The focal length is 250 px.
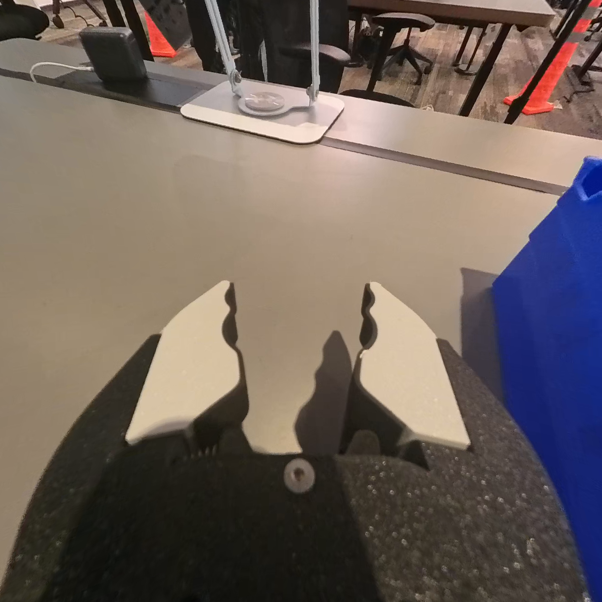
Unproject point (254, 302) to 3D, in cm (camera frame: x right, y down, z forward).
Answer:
(-3.8, 0.1, 20.5)

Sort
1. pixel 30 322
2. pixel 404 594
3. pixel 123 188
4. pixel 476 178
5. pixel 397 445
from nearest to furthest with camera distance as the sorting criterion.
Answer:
pixel 404 594
pixel 397 445
pixel 30 322
pixel 123 188
pixel 476 178

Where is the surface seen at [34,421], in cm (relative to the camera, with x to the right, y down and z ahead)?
(-16.3, 7.3, 15.4)

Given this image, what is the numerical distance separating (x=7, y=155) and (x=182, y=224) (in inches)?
10.51

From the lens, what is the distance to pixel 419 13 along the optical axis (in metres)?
1.031

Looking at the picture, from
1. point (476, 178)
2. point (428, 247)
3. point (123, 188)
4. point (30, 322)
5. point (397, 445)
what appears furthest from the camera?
point (476, 178)

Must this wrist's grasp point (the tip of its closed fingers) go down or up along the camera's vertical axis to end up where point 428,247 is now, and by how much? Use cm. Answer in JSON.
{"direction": "up", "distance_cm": 4.2}

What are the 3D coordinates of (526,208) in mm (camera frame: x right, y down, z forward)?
(252, -104, 282)

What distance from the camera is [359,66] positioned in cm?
273.5

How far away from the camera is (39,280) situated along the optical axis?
8.30 inches

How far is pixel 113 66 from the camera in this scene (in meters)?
0.428

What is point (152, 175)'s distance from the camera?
298mm

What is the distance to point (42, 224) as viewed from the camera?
9.73 inches

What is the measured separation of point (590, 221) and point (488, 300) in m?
0.093

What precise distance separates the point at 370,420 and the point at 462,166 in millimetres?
380

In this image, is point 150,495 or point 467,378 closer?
point 150,495

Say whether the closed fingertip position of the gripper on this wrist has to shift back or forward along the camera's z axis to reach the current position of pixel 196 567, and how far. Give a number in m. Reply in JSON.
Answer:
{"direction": "back", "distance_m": 0.105}

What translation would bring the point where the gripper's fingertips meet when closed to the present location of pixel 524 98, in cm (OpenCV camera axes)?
(74.9, -66.7, 70.2)

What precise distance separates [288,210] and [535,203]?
28.3 centimetres

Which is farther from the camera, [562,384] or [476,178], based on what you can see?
[476,178]

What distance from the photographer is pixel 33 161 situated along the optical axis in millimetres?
305

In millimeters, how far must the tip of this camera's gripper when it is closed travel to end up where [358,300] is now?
81

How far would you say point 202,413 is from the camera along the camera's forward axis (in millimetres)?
64

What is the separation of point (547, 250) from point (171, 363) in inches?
8.50

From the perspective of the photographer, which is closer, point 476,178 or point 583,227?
point 583,227

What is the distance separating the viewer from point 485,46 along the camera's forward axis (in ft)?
10.361
